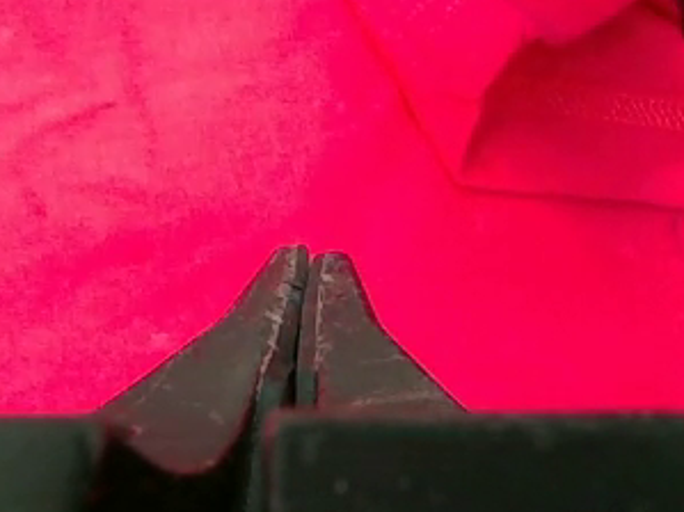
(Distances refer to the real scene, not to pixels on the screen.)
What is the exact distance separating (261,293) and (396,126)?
0.087 metres

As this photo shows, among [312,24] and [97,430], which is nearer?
[97,430]

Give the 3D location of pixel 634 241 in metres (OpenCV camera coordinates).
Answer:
(0.067, -0.004, 0.204)

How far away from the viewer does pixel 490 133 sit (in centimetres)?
20.0

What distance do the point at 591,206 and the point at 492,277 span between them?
2.9 centimetres

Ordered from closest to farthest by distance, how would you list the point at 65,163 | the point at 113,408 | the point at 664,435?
1. the point at 664,435
2. the point at 113,408
3. the point at 65,163

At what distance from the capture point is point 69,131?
0.187m

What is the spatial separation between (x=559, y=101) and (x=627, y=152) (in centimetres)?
2.0

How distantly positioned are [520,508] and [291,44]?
0.172 m

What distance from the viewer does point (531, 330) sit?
0.199m

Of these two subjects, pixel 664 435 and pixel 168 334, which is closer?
pixel 664 435

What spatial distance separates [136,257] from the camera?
18.7 centimetres

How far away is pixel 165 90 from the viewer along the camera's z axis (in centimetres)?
19.0

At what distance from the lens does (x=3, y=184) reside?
18.4cm

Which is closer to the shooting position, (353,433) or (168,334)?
(353,433)

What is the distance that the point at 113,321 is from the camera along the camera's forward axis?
0.186 m

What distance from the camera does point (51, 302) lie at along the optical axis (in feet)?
0.604

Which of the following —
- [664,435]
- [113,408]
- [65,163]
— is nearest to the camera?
[664,435]

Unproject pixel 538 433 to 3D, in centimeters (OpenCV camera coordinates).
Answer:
(0.8, 0.7, 3.5)

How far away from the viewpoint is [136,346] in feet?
0.611

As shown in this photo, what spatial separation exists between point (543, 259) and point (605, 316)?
0.062 feet

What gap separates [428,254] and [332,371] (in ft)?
0.350

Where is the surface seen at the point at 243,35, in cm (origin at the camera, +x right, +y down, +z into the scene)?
(-2.2, -4.8, 19.4)
